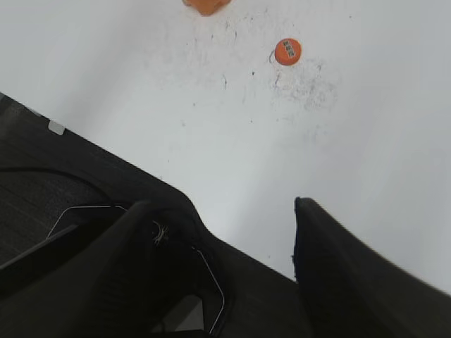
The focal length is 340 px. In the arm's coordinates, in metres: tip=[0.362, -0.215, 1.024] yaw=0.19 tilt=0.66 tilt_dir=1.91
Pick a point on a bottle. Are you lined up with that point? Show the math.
Bottle: at (207, 10)
Where the gripper would land if lowered vertically: (248, 232)
Error right in the picture ≈ -0.041 m
Error up in the picture ≈ 0.258 m
Picture right, in the arm's axes = (cos(yaw), sin(yaw)) = (cos(0.19), sin(0.19)) = (0.982, 0.189)
Picture up, in the arm's axes = (-sin(yaw), cos(yaw)) = (-0.189, 0.982)
Move = error right × picture right + error up × picture up = -0.041 × (0.982, 0.189) + 0.258 × (-0.189, 0.982) = (-0.089, 0.246) m
Goal = tip + move = (0.362, -0.215) + (-0.089, 0.246) = (0.273, 0.031) m
Distance to move = √((-0.089)² + 0.246²) = 0.262 m
Lined up (within 0.02 m)? 0.262 ≥ 0.02, so no
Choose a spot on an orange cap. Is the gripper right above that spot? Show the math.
Orange cap: at (289, 49)
Where the gripper would land if lowered vertically: (248, 232)
Error right in the picture ≈ 0.052 m
Error up in the picture ≈ 0.202 m
Picture right, in the arm's axes = (cos(yaw), sin(yaw)) = (cos(0.19), sin(0.19)) = (0.982, 0.189)
Picture up, in the arm's axes = (-sin(yaw), cos(yaw)) = (-0.189, 0.982)
Move = error right × picture right + error up × picture up = 0.052 × (0.982, 0.189) + 0.202 × (-0.189, 0.982) = (0.013, 0.208) m
Goal = tip + move = (0.362, -0.215) + (0.013, 0.208) = (0.375, -0.007) m
Distance to move = √(0.013² + 0.208²) = 0.208 m
Lined up (within 0.02 m)? 0.208 ≥ 0.02, so no
